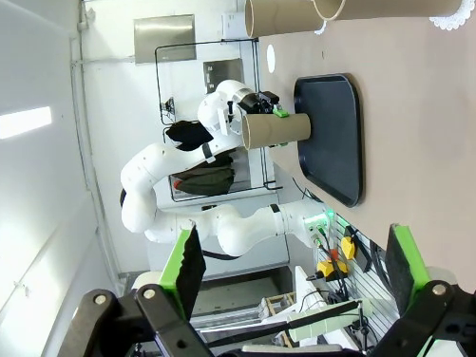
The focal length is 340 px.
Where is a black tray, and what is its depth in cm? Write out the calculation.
Position in the image: (332, 161)
Edge pixels: (325, 76), (334, 198)
Size in the image = √((334 − 325)² + (198 − 76)²) = 122 px
Actual size ≈ 26.4 cm
Distance from the camera = focal length × actual size / size in the image = 340 × 26.4 / 122 = 73.6 cm
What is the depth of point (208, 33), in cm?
439.9
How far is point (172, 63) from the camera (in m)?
4.303
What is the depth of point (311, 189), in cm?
91.5
